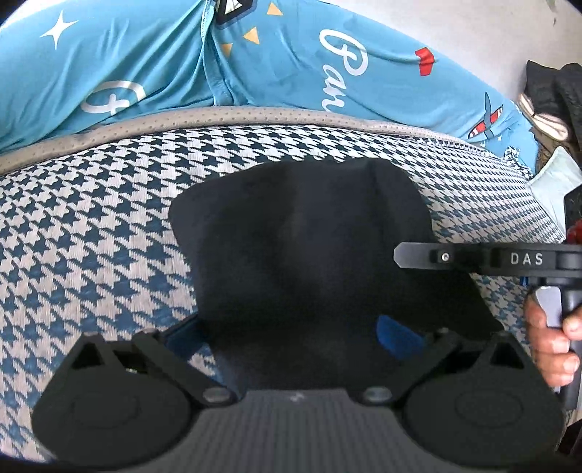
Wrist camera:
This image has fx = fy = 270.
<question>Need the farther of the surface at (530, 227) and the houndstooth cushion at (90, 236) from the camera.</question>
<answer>The surface at (530, 227) sits farther back.</answer>
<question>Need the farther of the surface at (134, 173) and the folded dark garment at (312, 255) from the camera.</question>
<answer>The surface at (134, 173) sits farther back.</answer>
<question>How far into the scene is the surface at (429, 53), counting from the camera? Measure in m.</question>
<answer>The depth is 0.35 m.</answer>
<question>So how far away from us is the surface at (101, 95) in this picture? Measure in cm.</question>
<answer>Around 20 cm.</answer>
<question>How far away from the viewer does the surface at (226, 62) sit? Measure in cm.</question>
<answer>I'd say 24 cm.</answer>
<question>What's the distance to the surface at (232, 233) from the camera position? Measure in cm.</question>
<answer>That's 15 cm.</answer>
